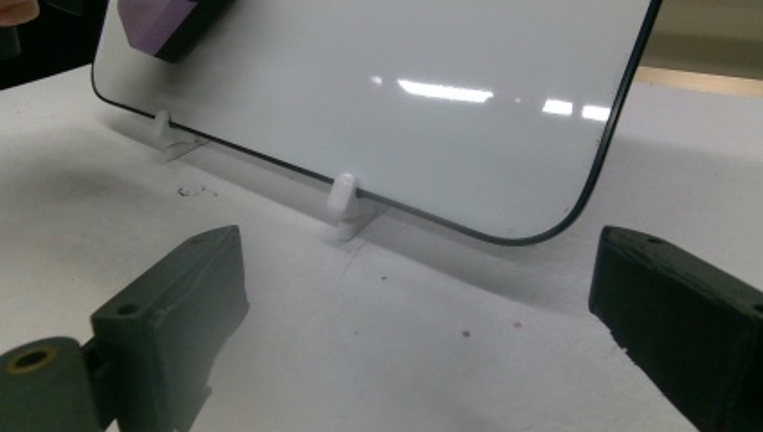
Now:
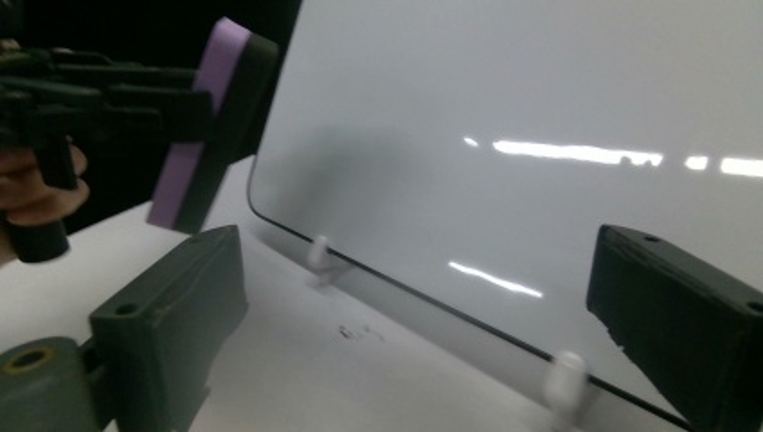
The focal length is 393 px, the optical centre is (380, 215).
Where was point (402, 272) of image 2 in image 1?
[230, 133]
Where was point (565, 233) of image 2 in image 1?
[350, 82]
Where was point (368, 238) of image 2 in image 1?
[203, 107]
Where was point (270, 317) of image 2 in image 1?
[111, 186]
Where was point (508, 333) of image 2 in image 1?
[307, 169]
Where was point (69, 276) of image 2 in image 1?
out of view
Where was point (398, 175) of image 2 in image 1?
[229, 46]
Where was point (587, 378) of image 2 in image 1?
[355, 190]
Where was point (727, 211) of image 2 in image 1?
[448, 53]
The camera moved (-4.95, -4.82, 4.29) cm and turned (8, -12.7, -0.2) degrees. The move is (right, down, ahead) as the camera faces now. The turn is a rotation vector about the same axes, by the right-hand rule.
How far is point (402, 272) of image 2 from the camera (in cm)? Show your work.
Same point in image 1: (230, 133)
Lens distortion: small
With the camera's turn undone = (230, 133) rotated by (-8, 12.7, 0.2) degrees = (326, 192)
Shift in y = 192 − 272 = -80 px
Pixels from centre = 192 − 215 = -23 px
Depth = (focal length × move down − pixels from centre × move ahead) ÷ shift = (393 × (-4.82) − (-23) × 4.29) ÷ (-80) = (-1894.26 − (-98.67)) ÷ (-80) = -1795.59 ÷ (-80) = 22.4 cm
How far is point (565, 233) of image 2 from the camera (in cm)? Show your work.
Same point in image 1: (350, 82)
Lens distortion: small
With the camera's turn undone = (350, 82) rotated by (-8, 12.7, 0.2) degrees = (438, 140)
Shift in x = 438 − 565 = -127 px
Pixels from centre = 438 − 380 = 58 px
Depth = (focal length × move right − pixels from centre × move ahead) ÷ shift = (393 × (-4.95) − 58 × 4.29) ÷ (-127) = (-1945.35 − 248.82) ÷ (-127) = -2194.17 ÷ (-127) = 17.3 cm
